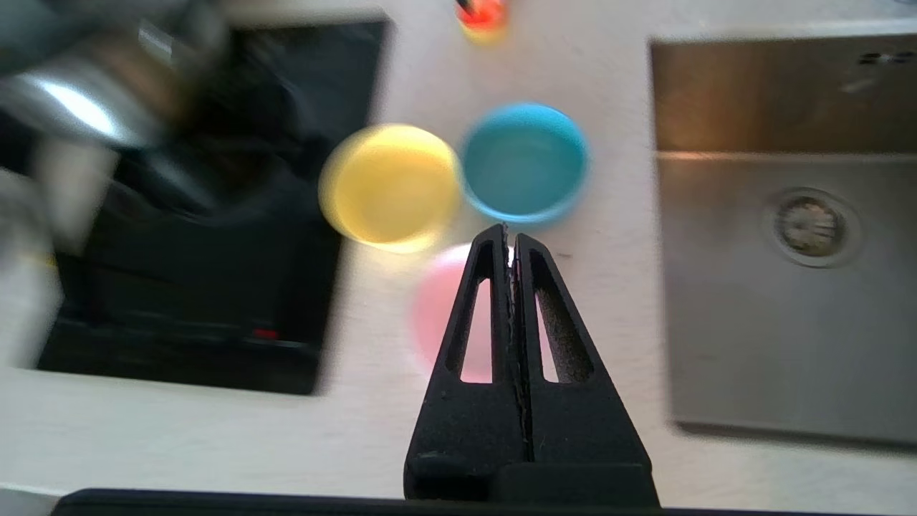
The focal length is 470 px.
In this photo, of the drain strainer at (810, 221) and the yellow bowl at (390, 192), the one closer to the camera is the yellow bowl.
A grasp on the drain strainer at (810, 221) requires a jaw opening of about 11.5 cm.
